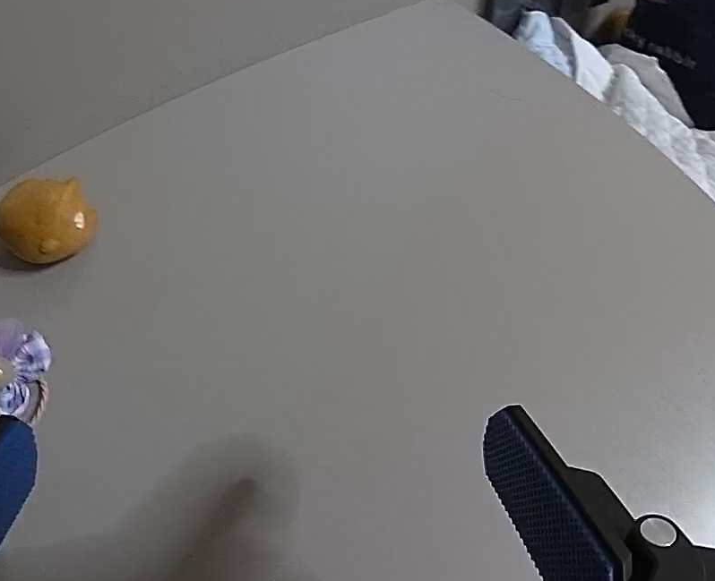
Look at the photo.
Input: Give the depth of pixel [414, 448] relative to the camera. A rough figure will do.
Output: 7 in
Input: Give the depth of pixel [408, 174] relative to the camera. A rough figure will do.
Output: 9 in
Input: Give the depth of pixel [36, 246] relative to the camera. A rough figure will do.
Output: 7 in
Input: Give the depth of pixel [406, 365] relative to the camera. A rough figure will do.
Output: 7 in
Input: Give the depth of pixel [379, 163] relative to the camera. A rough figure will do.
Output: 9 in
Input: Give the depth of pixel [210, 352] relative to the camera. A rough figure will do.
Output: 7 in
